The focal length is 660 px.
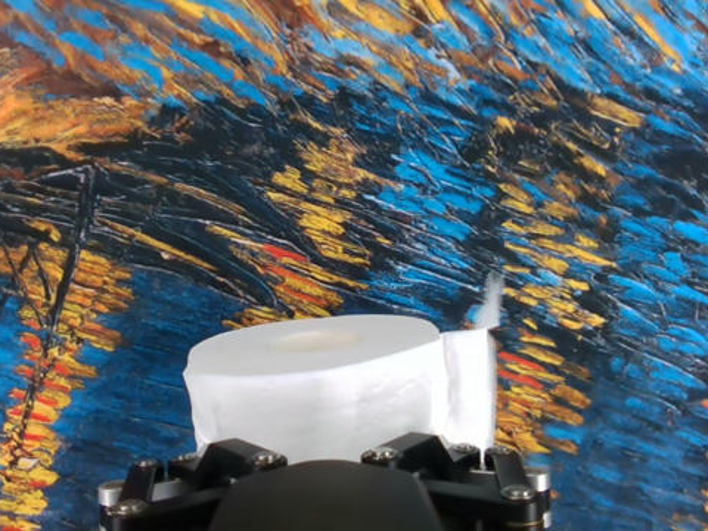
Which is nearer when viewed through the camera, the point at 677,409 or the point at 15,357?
the point at 15,357

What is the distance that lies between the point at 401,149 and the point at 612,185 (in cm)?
12.3

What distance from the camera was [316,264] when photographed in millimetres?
364

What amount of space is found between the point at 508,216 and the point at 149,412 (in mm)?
224

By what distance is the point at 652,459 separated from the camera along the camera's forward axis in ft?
1.28

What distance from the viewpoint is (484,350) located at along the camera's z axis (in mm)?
375

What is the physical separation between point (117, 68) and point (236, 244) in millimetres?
112

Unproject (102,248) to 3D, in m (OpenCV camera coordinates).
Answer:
(-0.133, -0.009, 0.349)

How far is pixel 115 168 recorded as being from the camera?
35.0 cm

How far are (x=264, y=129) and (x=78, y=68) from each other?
0.333 ft

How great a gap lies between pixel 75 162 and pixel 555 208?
264 millimetres

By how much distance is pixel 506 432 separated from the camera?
0.38 m

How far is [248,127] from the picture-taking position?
14.17 inches

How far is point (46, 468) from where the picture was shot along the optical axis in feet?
1.12

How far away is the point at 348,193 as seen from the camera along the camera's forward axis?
36.7cm

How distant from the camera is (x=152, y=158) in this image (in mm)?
353

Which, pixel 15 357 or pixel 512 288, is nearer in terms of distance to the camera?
pixel 15 357

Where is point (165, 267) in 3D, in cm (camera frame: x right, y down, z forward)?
(-10.1, 0.1, 35.3)

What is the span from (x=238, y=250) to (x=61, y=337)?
0.10m

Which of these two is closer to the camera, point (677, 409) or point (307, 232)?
point (307, 232)

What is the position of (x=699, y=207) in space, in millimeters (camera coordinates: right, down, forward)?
(200, -34, 395)
